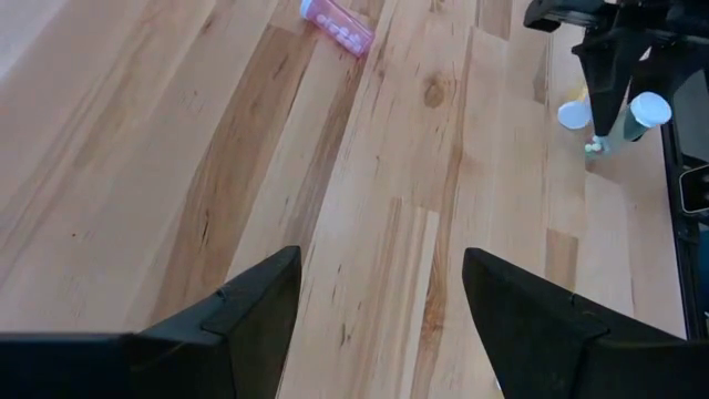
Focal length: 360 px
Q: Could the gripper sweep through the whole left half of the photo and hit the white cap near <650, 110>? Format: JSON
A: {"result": "no"}
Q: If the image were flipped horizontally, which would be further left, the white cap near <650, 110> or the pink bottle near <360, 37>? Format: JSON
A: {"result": "the white cap"}
